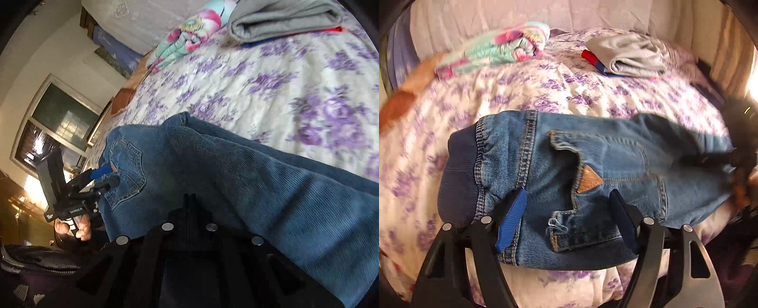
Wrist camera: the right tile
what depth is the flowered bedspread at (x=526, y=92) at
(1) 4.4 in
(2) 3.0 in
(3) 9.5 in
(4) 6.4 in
3
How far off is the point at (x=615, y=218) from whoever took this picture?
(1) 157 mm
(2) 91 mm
2
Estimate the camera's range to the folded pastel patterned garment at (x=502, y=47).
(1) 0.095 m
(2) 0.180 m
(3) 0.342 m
3
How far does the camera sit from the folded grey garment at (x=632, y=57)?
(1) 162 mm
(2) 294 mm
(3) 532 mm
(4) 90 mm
2
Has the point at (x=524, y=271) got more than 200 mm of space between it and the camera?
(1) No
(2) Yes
1
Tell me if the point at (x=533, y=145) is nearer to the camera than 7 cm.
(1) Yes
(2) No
2
